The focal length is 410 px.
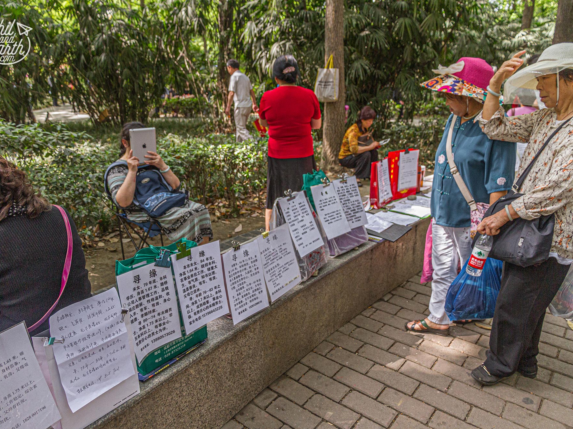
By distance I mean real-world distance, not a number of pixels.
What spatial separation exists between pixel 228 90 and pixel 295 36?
7.72 feet

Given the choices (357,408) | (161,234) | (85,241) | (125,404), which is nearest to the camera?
(125,404)

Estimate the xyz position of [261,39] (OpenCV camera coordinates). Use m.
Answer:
(-0.53, -3.75, 8.75)

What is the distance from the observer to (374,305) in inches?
140

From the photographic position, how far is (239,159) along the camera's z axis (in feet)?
16.8

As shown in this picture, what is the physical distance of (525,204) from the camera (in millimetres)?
2146

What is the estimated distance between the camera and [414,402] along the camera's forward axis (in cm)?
246

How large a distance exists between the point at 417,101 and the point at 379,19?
7.34 feet

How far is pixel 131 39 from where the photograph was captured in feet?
33.1

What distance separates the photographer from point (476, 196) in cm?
275

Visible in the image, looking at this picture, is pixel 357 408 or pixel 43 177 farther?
pixel 43 177

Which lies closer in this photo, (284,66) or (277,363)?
(277,363)

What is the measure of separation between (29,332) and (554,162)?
2.61 metres

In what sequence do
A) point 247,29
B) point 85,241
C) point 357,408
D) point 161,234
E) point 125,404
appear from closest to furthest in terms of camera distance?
point 125,404
point 357,408
point 161,234
point 85,241
point 247,29

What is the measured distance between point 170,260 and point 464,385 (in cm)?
201

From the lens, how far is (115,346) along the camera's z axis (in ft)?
5.54

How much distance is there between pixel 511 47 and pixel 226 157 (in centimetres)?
1165

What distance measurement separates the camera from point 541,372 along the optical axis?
272cm

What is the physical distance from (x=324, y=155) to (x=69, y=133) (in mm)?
4197

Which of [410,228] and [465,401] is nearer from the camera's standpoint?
[465,401]

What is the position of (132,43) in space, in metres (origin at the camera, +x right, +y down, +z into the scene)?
(-3.82, -4.23, 10.10)

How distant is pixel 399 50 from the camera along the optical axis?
28.8 ft

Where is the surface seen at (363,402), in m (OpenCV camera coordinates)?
(0.46, 1.13, 2.46)
